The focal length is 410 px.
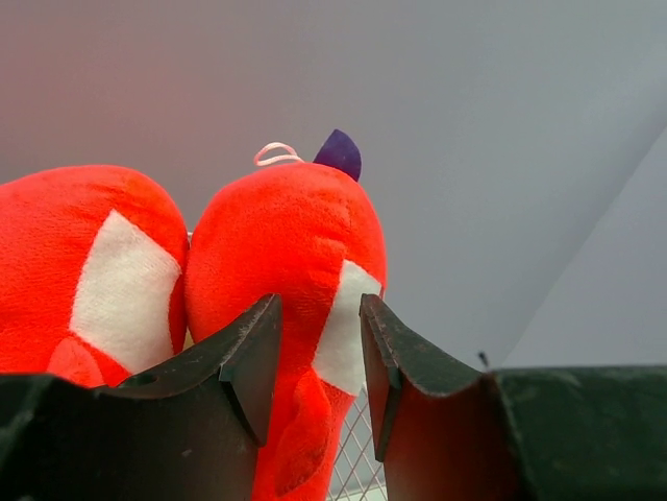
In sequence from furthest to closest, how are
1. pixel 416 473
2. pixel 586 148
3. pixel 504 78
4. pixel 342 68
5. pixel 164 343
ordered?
pixel 586 148
pixel 504 78
pixel 342 68
pixel 164 343
pixel 416 473

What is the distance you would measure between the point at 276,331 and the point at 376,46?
0.31m

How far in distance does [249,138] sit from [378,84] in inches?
5.22

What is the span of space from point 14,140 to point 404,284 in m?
0.41

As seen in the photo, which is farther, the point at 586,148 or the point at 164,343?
the point at 586,148

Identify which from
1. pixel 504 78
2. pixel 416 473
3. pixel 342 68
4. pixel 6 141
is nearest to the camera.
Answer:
pixel 416 473

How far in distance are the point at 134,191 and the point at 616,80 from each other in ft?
1.98

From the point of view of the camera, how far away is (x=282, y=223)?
0.17 metres

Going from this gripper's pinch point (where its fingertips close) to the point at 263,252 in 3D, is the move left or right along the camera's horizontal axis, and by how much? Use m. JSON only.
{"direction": "left", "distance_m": 0.024}

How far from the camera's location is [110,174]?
0.17 metres

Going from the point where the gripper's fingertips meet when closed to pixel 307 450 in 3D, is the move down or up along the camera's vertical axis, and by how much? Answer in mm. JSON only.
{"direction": "down", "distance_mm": 57}

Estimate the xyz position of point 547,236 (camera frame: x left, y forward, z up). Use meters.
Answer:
(-0.327, 0.628, 0.031)

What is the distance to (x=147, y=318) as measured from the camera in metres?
0.16

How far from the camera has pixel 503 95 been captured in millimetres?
453

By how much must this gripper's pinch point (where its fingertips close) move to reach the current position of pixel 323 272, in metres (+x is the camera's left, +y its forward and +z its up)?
(-0.001, 0.013, 0.010)

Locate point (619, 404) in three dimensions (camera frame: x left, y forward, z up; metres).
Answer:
(-0.023, 0.033, -0.012)

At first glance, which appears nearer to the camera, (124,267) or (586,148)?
(124,267)

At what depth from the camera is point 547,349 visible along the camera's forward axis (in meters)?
0.71

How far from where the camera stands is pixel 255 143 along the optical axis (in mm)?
350

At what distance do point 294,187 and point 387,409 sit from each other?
4.50 inches

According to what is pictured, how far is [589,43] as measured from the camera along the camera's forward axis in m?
0.47

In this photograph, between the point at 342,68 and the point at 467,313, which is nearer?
the point at 342,68

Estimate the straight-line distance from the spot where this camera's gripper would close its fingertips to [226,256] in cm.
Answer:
4.7

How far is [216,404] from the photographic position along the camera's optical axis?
0.07 m

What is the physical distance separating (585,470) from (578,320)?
0.76 metres

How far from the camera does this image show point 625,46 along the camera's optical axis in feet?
1.64

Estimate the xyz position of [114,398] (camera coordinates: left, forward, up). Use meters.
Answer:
(0.023, 0.042, -0.015)
